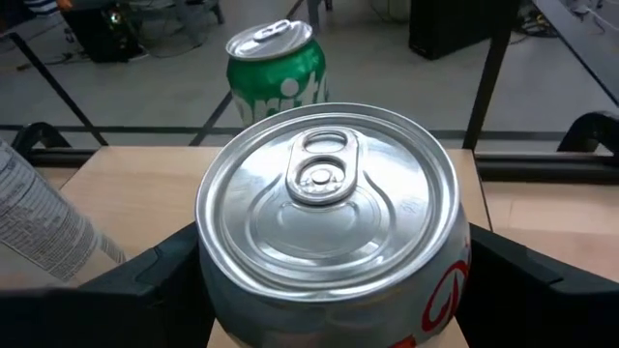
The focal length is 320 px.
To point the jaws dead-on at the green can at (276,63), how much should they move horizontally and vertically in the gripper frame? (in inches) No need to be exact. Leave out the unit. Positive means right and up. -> (-1, 2)
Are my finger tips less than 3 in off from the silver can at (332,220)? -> Yes.
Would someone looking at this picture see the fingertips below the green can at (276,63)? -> Yes.
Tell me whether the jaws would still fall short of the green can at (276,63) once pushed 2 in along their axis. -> Yes.
